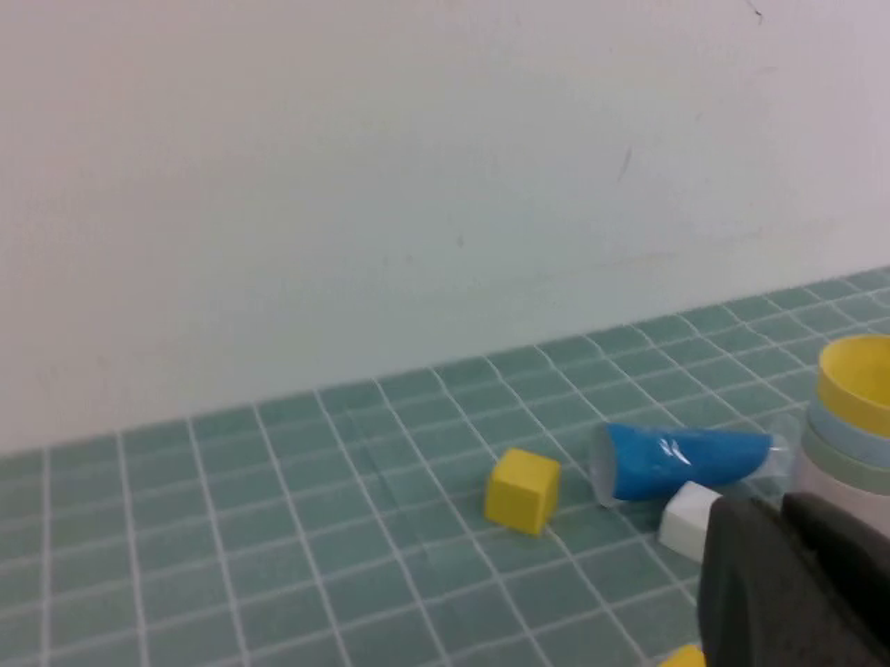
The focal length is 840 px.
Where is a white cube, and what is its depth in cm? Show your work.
Location: (684, 521)
Edge pixels: (678, 552), (697, 483)
Span in the image = √((697 − 678)² + (552 − 483)²) = 72 px
Physical span ≈ 4.3 cm
Distance from the camera = focal length × physical span / span in the image = 840 × 4.3 / 72 = 50.2 cm
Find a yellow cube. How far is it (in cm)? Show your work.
Location: (523, 482)
Edge pixels: (510, 527), (535, 455)
Span in the image = √((535 − 510)² + (527 − 455)²) = 76 px
Physical span ≈ 4.8 cm
Distance from the camera = focal length × physical span / span in the image = 840 × 4.8 / 76 = 53.1 cm
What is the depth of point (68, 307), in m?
0.568
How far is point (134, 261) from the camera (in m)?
0.570
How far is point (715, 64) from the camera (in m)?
0.685
